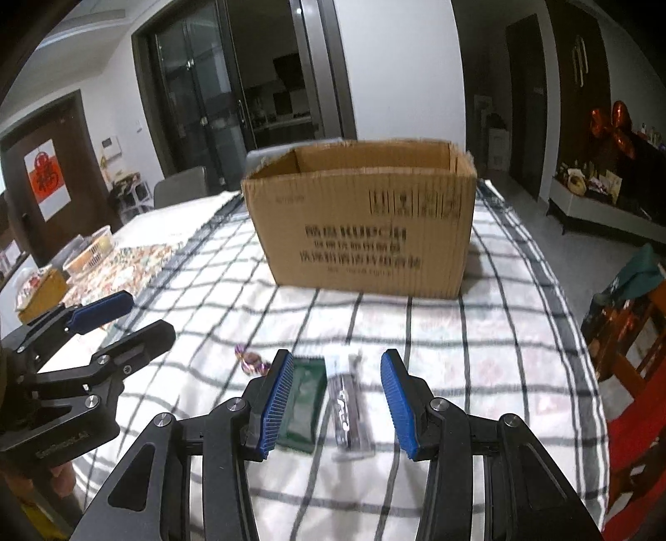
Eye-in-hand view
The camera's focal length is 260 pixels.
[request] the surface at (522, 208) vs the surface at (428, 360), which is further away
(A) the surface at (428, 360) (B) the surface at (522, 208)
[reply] B
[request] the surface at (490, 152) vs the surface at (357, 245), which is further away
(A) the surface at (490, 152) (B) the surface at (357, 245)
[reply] A
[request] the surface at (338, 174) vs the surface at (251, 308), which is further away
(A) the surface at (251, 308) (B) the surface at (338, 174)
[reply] A
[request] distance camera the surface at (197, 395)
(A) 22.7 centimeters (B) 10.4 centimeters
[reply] A
